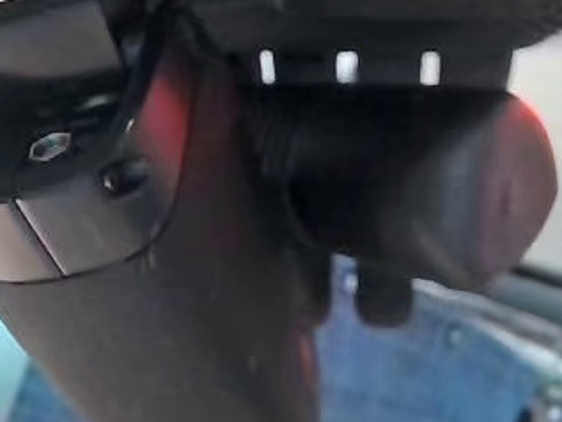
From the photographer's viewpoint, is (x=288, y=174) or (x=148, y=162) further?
(x=288, y=174)

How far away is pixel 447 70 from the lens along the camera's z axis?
0.08 meters

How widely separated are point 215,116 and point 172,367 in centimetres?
3.3

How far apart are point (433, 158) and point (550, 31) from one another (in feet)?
0.07

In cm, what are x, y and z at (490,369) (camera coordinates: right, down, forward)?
(14.2, 10.8, 35.1)

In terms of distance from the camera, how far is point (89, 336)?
0.07 m

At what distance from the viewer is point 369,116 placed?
0.256ft

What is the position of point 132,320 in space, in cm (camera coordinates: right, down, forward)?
(-1.8, 1.3, 6.6)

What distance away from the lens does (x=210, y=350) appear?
0.07 metres

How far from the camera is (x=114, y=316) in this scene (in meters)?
0.07

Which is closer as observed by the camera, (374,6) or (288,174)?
(374,6)

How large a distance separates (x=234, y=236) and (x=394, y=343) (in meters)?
0.24

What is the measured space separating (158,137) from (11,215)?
16 mm

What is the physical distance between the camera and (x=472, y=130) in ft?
0.23

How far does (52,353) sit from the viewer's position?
70 mm

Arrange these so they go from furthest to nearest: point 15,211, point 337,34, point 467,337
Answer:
1. point 467,337
2. point 337,34
3. point 15,211

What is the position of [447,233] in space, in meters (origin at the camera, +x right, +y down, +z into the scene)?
(0.023, 0.003, 0.071)

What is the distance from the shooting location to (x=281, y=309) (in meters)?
0.08

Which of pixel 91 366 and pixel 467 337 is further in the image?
pixel 467 337

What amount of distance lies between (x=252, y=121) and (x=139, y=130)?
0.03 meters

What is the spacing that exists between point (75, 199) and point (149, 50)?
0.059ft

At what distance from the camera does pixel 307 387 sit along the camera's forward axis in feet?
0.29

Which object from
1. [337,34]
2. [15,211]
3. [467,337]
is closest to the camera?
[15,211]
